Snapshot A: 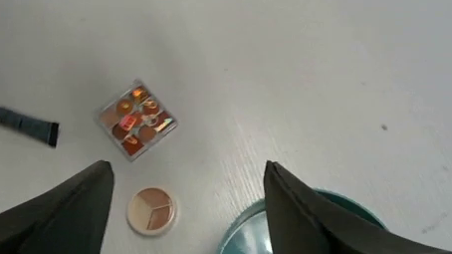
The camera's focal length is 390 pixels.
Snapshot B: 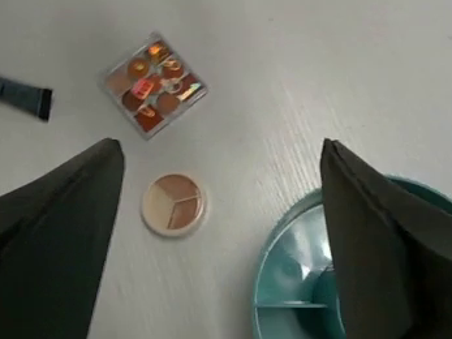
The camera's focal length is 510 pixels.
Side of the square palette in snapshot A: left.
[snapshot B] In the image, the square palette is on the left.
